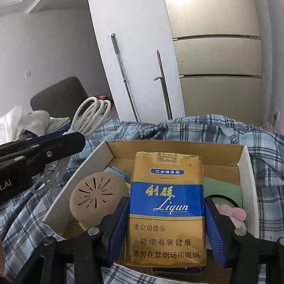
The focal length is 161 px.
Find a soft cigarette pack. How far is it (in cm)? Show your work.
Location: (167, 209)
Endpoints: (129, 209), (204, 210)
Span in pixels = sqrt((204 - 129)**2 + (210 - 209)**2) = 75 px
True span ~ 5.1 cm
Distance from the camera = focal length * true span / span in pixels = 161 * 5.1 / 75 = 10.9 cm
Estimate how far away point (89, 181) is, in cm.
20.1
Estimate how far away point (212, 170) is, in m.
0.236
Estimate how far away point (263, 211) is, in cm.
17.0
